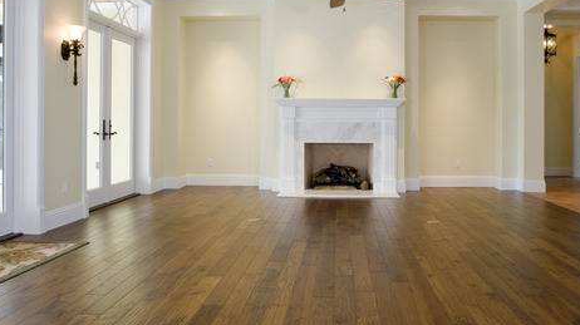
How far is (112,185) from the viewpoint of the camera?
7.16 metres

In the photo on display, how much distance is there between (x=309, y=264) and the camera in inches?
148

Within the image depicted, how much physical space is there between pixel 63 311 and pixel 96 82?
4.41m

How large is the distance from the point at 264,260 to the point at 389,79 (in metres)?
4.61

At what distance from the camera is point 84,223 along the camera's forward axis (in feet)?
18.3

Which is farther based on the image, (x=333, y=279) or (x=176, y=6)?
(x=176, y=6)

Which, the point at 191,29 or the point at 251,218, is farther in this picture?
the point at 191,29

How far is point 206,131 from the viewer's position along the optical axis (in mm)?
8818

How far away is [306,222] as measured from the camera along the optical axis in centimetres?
549

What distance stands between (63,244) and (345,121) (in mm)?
4483

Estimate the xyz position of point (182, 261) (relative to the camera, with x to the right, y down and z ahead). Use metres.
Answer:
(-0.79, 0.74, 3.93)

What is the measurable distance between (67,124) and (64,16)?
3.60ft

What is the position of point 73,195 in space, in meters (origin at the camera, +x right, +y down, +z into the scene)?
(-2.30, 0.35, 5.72)

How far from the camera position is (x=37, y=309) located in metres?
2.93

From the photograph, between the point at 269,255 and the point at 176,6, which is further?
the point at 176,6

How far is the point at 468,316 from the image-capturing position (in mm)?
2641

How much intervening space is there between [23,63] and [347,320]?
3996 millimetres

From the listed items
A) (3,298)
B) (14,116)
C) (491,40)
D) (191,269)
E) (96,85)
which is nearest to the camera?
(3,298)

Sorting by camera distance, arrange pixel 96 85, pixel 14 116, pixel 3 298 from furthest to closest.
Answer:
pixel 96 85 > pixel 14 116 > pixel 3 298

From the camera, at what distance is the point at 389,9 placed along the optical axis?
790cm

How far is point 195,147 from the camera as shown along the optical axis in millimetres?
8884

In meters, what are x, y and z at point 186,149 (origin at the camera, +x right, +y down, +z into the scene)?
(-1.73, -0.21, 8.86)

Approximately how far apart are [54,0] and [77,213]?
86.7 inches
